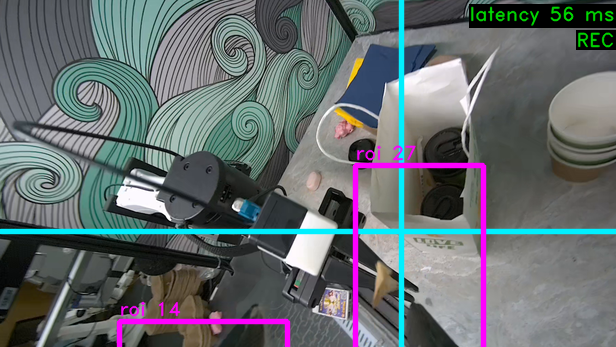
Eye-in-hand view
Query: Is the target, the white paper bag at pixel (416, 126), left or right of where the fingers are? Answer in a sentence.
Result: In the photo, the white paper bag at pixel (416, 126) is found to the right of the gripper.
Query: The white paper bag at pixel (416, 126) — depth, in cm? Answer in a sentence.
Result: The distance between the lens and the white paper bag at pixel (416, 126) is 44.7 cm.
